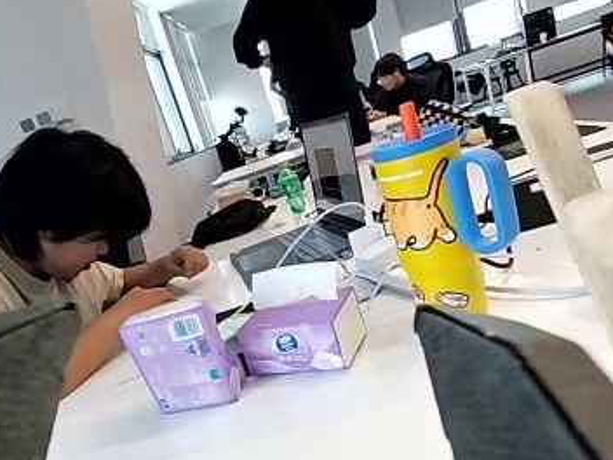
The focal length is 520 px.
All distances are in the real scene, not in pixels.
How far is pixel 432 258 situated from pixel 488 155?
113 millimetres

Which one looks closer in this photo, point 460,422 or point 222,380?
point 460,422

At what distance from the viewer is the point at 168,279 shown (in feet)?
3.56

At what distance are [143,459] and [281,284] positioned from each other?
241 mm

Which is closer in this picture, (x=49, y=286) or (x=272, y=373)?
(x=272, y=373)

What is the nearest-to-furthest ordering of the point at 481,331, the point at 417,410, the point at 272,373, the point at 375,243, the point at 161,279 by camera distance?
the point at 481,331, the point at 417,410, the point at 272,373, the point at 375,243, the point at 161,279

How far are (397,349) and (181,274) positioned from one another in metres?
0.61

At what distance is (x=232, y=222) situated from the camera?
1450mm

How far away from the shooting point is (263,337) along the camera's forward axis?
575 millimetres

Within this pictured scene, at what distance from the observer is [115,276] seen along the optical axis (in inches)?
44.49

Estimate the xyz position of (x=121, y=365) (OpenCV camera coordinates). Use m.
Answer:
(-0.283, 0.206, 0.762)

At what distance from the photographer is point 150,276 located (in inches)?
42.88

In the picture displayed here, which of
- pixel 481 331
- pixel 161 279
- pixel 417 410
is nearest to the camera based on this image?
pixel 481 331

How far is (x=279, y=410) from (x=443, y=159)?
0.29 metres

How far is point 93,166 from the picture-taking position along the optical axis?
0.85 meters

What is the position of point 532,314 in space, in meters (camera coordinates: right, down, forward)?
(0.228, 0.088, 0.566)

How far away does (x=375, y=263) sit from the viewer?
2.439ft

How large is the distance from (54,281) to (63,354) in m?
0.94

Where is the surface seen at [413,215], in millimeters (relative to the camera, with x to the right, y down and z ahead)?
(105, -13, 546)

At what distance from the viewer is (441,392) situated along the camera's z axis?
0.09 meters

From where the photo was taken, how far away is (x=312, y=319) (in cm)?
55.9
